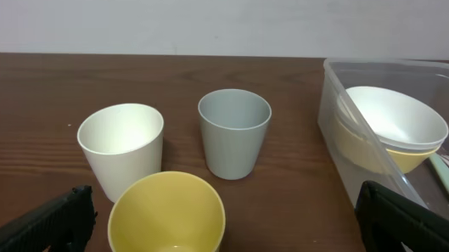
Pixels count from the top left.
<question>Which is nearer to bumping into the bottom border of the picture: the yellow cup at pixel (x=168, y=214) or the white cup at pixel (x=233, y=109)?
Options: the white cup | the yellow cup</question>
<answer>the yellow cup</answer>
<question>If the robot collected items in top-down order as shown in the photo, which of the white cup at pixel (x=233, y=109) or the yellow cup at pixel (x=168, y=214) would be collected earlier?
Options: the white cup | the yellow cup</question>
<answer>the white cup</answer>
